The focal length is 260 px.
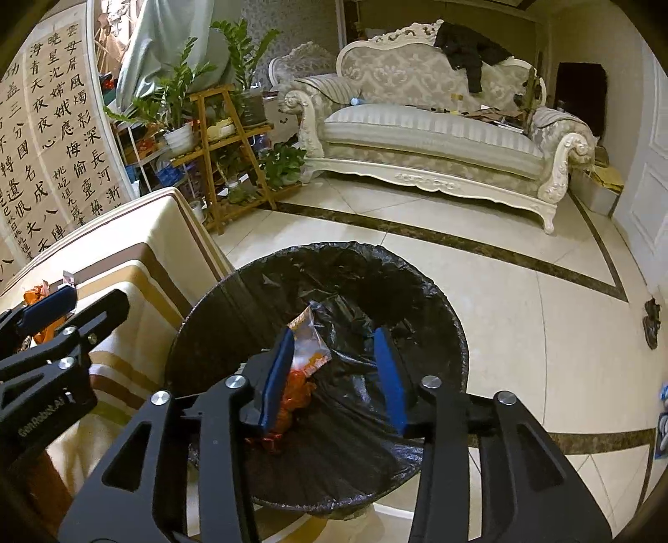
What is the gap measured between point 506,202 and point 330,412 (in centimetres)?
144.2

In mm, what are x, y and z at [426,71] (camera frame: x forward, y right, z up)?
(1333, 641, 1402)

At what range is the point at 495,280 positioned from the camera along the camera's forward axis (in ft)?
3.102

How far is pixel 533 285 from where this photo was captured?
0.895 m

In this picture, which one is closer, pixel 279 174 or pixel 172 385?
pixel 172 385

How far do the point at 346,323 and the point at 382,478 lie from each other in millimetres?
183

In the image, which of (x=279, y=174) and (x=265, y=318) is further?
(x=279, y=174)

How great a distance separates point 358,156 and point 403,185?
1.021 feet

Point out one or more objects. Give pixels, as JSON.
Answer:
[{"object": "clear snack wrapper", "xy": [308, 346]}]

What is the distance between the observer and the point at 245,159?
4.286 ft

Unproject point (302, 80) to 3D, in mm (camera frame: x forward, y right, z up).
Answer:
(1214, -191, 1119)

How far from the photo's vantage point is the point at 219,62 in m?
1.060

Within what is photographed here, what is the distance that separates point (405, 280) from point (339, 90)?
1664mm

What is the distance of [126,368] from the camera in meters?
0.140

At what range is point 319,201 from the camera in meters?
1.477

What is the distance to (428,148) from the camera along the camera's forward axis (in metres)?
1.163

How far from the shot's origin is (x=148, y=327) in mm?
191

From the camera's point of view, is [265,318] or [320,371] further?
[265,318]
